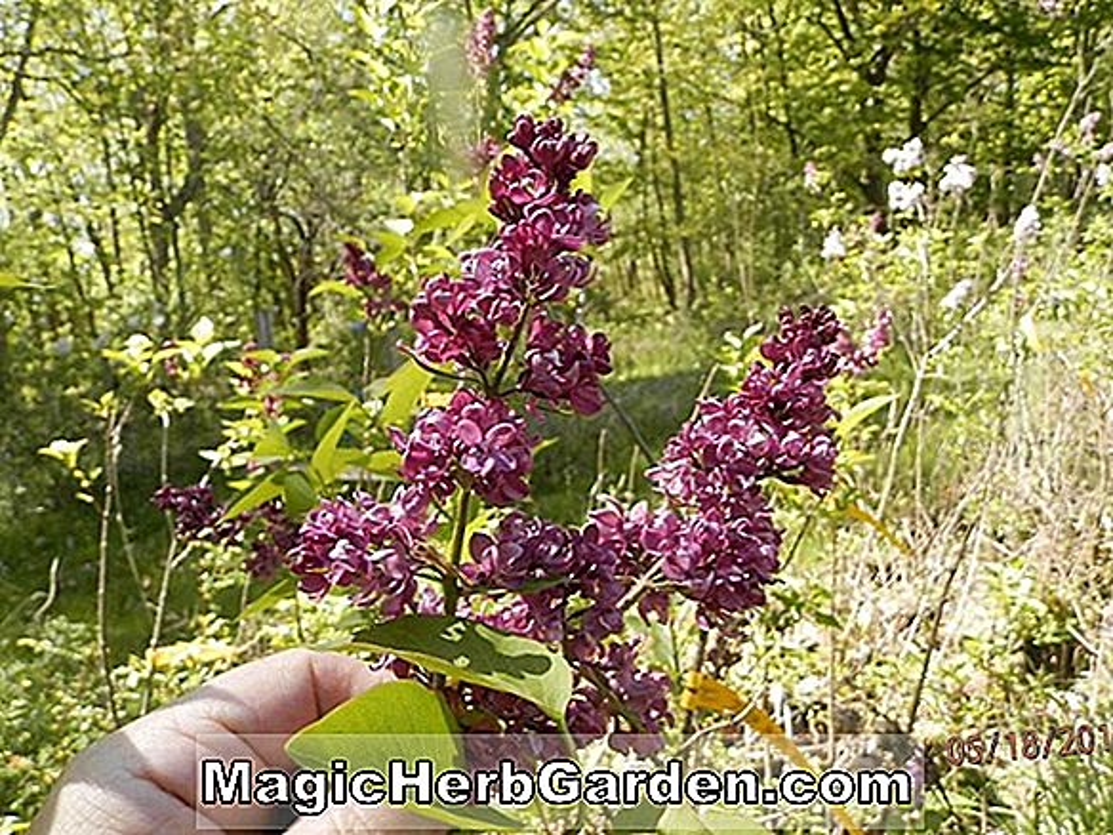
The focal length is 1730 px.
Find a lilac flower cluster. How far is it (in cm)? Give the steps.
Pixel: (494, 462)
Edges: (546, 725), (591, 142)
Apparent size = √((591 - 546)² + (725 - 142)²) = 585 px
Real size ≈ 15.0 cm
Distance from the camera = focal length · real size / apparent size = 1730 · 15.0 / 585 = 44.4 cm
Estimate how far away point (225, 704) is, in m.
0.539
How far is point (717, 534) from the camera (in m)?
0.446
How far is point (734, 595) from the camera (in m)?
0.446
